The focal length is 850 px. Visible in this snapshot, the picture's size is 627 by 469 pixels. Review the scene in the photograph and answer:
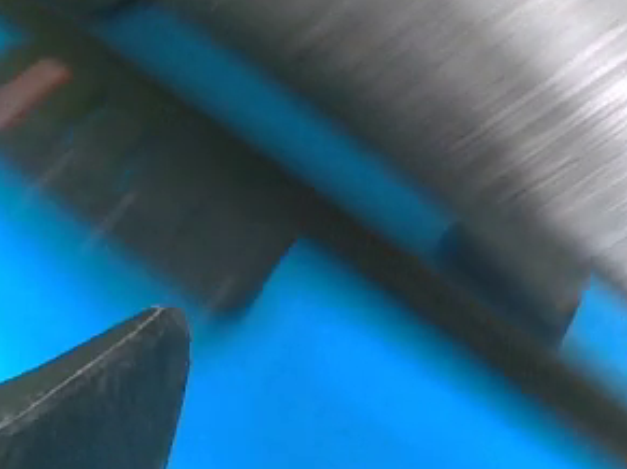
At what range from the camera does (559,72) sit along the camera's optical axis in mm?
327

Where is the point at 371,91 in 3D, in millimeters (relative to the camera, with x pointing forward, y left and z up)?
(360, -25, 61)

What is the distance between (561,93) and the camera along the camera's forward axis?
1.083 feet

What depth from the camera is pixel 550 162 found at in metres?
0.34

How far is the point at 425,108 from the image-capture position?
0.35m

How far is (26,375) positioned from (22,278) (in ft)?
0.25

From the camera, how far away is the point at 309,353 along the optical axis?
18.5cm

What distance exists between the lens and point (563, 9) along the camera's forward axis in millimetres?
319

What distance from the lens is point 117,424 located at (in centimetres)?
12.0

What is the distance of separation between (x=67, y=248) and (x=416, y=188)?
0.21 meters

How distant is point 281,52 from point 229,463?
0.760 feet

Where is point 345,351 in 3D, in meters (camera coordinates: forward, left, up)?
(0.187, -0.008, -0.026)

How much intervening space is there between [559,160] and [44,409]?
279 millimetres

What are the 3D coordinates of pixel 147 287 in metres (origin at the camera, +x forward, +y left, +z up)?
(0.184, 0.034, -0.011)

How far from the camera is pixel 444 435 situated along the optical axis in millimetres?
181

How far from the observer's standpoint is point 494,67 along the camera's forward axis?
0.34 meters
